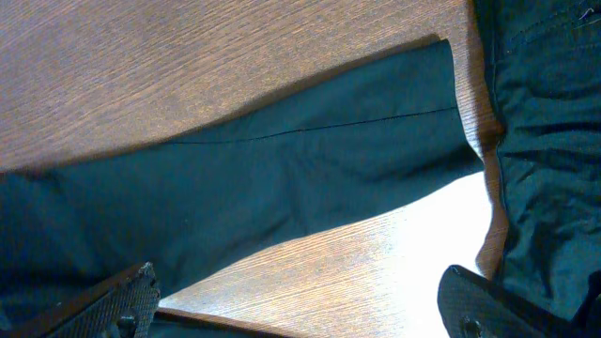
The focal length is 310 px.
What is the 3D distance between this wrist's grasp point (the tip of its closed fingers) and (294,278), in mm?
243

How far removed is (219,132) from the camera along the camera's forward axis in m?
0.30

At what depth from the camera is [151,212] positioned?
1.062 feet

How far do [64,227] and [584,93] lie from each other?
1.681ft

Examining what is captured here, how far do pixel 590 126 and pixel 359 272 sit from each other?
9.09 inches

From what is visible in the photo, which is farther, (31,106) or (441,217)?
(31,106)

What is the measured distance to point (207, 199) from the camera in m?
0.31

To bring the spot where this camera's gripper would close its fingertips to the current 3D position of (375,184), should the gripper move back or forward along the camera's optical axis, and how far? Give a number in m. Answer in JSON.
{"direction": "forward", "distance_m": 0.193}

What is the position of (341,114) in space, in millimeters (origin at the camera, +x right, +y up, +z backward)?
(40, 49, -277)

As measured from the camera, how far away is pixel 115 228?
1.093 ft

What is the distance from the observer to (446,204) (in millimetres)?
287

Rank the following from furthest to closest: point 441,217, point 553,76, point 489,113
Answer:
point 441,217
point 489,113
point 553,76

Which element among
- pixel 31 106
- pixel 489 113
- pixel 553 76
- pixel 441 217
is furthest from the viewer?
pixel 31 106

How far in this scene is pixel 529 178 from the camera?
0.835ft

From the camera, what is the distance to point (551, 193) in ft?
0.82

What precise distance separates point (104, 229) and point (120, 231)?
0.02 m

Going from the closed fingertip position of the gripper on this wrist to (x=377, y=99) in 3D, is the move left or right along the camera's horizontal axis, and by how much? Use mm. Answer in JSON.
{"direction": "right", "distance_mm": 70}

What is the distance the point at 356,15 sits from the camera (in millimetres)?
260

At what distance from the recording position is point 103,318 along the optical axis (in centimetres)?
7.0

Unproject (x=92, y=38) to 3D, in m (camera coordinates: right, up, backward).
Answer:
(-0.197, 0.125, -0.290)

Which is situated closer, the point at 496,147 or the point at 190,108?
the point at 496,147

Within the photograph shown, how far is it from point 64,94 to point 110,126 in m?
0.06

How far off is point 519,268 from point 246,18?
1.087 ft

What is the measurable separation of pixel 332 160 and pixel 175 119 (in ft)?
0.52

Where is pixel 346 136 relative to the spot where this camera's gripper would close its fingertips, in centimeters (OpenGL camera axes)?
(4.5, 6.4, -18.6)

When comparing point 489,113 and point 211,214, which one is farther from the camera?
point 211,214

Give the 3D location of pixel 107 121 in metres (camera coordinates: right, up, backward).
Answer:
(-0.193, 0.047, -0.308)
